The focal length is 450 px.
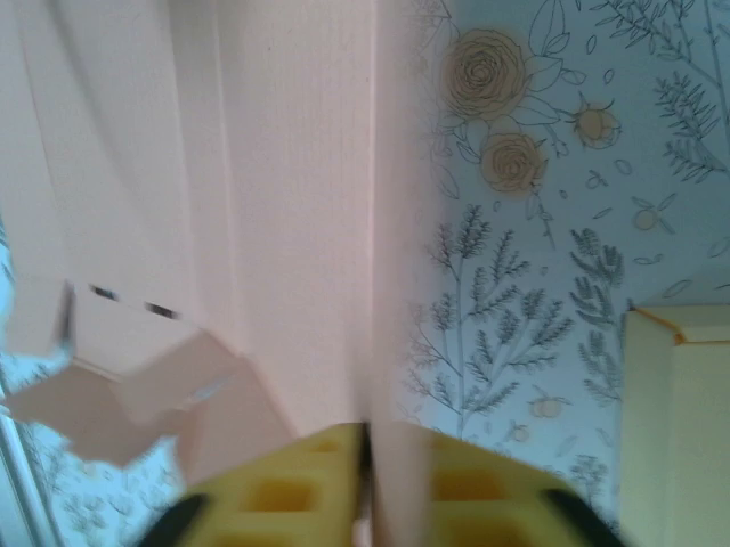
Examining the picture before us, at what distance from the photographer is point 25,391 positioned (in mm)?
232

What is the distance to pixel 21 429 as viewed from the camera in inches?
10.75

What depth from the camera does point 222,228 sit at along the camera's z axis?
0.219 meters

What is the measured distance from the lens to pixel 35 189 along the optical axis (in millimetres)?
240

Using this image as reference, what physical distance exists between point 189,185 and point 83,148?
0.064 m

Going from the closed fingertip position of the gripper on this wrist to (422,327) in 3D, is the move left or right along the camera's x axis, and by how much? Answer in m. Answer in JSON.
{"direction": "right", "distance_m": 0.026}

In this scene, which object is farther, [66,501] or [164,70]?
[66,501]

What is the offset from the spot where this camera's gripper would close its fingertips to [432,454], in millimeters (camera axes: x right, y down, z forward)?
(10, -5, -19)

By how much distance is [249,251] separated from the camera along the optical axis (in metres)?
0.218

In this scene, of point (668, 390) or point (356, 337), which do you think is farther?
point (356, 337)

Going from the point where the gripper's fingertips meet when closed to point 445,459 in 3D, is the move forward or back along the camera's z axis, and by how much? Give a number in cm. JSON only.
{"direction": "back", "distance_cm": 2.1}

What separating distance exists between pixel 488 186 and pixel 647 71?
0.081 metres

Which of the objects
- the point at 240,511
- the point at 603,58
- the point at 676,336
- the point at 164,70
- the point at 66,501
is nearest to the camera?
the point at 240,511

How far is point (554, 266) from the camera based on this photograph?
0.208 meters

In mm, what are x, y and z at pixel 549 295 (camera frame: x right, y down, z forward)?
(86, 11, 210)

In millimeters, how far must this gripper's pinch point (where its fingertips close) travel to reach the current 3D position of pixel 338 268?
125

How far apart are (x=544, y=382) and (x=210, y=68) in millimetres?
221

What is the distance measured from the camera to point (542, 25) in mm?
193

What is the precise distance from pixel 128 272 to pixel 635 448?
0.264m

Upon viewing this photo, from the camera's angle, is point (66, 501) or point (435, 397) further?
point (66, 501)

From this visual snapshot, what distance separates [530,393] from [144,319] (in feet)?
0.674

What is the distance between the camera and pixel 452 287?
0.713 ft

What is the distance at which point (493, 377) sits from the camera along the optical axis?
221mm

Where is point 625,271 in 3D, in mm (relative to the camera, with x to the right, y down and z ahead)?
(118, -1, 203)

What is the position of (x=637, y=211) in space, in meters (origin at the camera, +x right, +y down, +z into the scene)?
(0.121, -0.028, 0.199)

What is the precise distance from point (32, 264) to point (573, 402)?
30.1 centimetres

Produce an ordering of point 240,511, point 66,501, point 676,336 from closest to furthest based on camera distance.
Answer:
point 240,511, point 676,336, point 66,501
